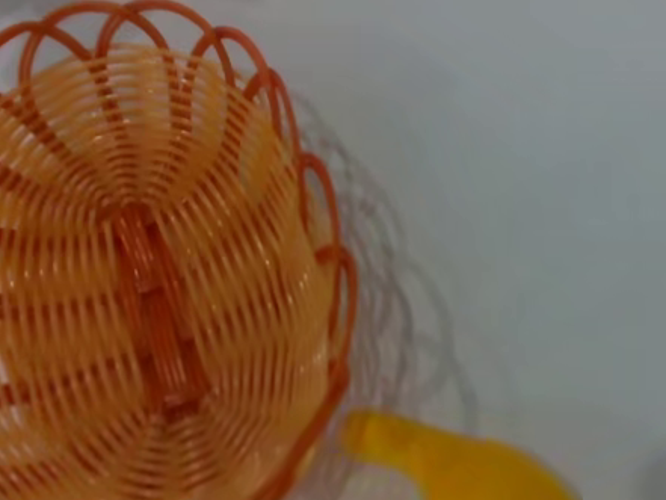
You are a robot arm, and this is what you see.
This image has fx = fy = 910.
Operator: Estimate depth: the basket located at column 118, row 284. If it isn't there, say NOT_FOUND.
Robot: Depth: 29.1 cm.
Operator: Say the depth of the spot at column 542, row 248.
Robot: Close to 27.0 cm.
